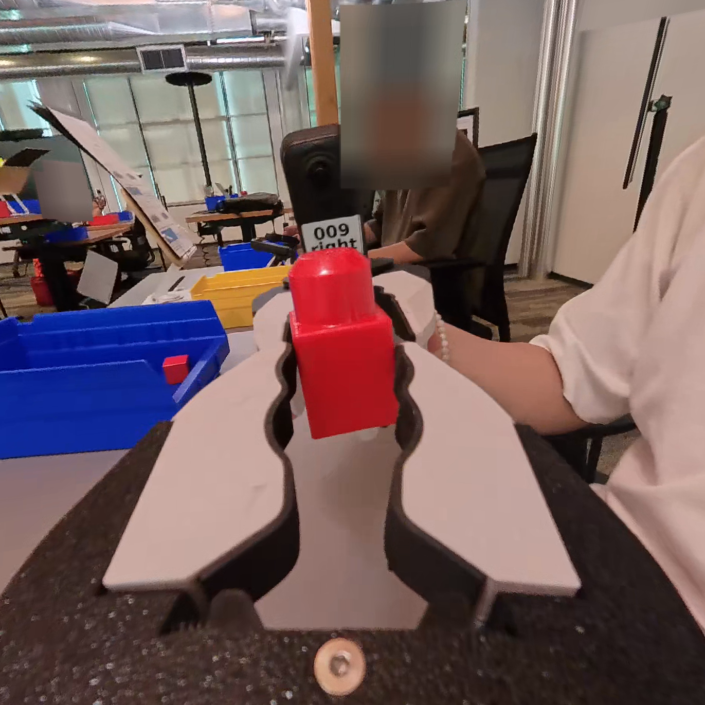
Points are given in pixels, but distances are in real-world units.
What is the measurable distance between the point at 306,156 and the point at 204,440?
0.704 feet

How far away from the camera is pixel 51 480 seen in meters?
0.379

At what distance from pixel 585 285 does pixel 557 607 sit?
4.218 meters

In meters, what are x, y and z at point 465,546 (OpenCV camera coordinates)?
(0.018, 0.031, 0.064)

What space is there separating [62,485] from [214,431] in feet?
1.271

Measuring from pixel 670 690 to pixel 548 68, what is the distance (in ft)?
14.393

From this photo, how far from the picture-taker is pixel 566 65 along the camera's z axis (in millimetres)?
3375

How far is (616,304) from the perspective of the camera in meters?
0.390

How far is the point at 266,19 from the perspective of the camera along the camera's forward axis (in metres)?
5.013

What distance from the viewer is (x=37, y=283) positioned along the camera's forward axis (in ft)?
14.045

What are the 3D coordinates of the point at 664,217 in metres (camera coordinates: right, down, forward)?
(0.253, -0.107, 0.354)

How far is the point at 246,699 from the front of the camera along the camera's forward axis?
43 mm

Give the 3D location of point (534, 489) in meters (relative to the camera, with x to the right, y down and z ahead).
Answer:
(0.033, 0.026, 0.075)

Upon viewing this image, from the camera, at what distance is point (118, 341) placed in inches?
22.65

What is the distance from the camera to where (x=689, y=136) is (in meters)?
2.609

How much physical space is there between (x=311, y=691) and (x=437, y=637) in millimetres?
16

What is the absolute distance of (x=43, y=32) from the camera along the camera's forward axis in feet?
15.359
